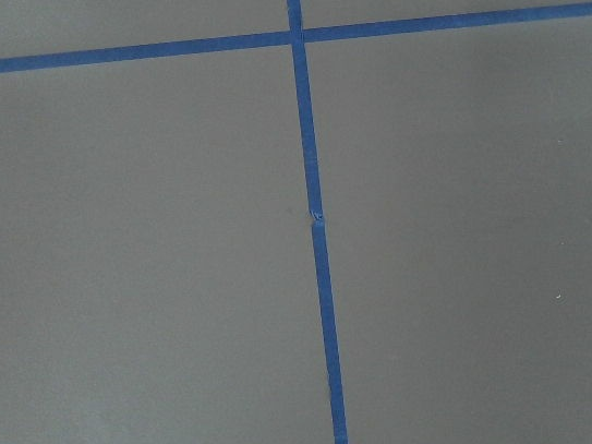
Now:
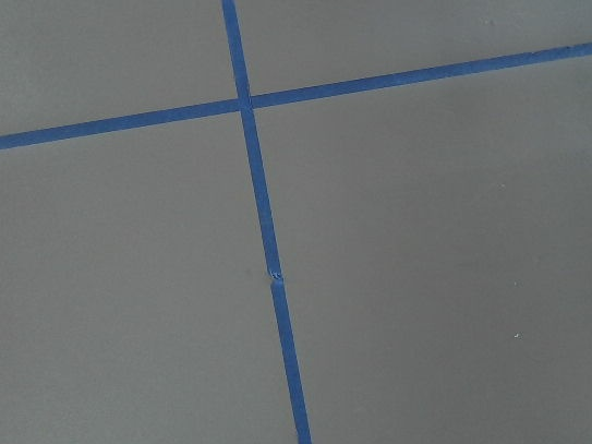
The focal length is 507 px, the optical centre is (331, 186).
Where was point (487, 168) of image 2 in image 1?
[544, 122]
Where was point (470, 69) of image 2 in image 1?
[535, 15]
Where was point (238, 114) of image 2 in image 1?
[289, 47]
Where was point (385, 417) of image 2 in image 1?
[417, 366]
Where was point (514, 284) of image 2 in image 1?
[560, 243]
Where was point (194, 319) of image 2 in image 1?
[233, 253]
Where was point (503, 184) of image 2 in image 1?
[558, 140]
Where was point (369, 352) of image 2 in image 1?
[405, 301]
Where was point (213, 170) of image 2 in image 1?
[260, 104]
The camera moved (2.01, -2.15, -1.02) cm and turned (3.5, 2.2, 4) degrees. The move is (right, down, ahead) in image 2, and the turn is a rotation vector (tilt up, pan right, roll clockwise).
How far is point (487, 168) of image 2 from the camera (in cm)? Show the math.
Match in image 1: (544, 122)
Lens distortion: small
With the camera's turn undone = (544, 122) rotated by (-3.5, -2.2, -4) degrees = (516, 140)
Disparity in x = 516 − 487 = 29 px
Pixels from centre = 516 − 331 = 185 px
Depth = (focal length × move right − pixels from centre × move ahead) ÷ disparity = (507 × 2.01 − 185 × (-1.02)) ÷ 29 = (1019.07 − (-188.7)) ÷ 29 = 1207.77 ÷ 29 = 41.6 cm
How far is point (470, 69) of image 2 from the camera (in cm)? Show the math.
Match in image 1: (535, 15)
Lens distortion: small
With the camera's turn undone = (535, 15) rotated by (-3.5, -2.2, -4) degrees = (498, 38)
Disparity in y = 38 − 69 = -31 px
Pixels from centre = 38 − 186 = -148 px
Depth = (focal length × move down − pixels from centre × move ahead) ÷ disparity = (507 × (-2.15) − (-148) × (-1.02)) ÷ (-31) = (-1090.05 − 150.96) ÷ (-31) = -1241.01 ÷ (-31) = 40.0 cm
